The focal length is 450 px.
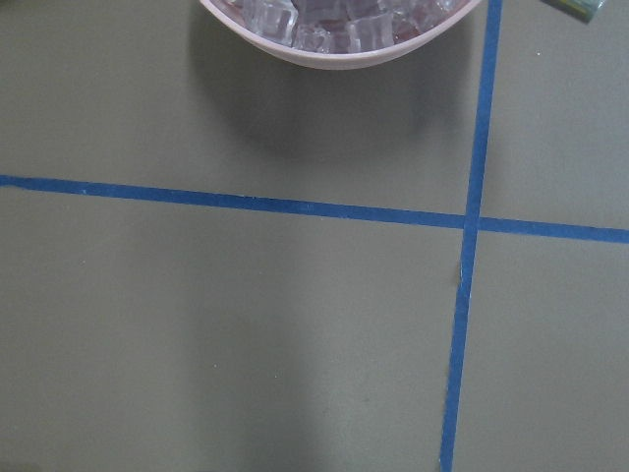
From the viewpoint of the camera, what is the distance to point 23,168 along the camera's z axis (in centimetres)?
34.9

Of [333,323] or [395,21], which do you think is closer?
[395,21]

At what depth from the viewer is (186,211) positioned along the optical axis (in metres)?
0.35

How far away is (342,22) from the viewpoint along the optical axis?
292 millimetres

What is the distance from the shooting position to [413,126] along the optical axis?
34.1cm

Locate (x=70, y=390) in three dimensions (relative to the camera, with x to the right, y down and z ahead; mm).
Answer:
(-193, 124, 357)

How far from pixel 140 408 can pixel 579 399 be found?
1.120 ft

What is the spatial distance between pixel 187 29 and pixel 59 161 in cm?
14.1

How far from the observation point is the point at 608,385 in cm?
34.7

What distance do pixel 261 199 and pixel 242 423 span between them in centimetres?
17.6

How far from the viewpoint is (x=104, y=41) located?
34.4 centimetres

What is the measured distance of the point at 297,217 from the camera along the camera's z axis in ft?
1.14

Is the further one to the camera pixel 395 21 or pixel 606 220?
pixel 606 220

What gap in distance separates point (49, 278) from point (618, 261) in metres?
0.44

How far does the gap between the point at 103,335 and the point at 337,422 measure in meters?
0.20

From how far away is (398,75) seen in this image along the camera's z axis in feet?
1.11

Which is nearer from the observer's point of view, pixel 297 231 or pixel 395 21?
pixel 395 21

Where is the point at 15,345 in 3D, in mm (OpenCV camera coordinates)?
(-236, 88, 356)

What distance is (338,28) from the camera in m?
0.29

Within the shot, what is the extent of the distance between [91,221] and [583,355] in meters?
0.39

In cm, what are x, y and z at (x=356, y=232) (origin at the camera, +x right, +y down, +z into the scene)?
(3.2, -0.1, 34.6)
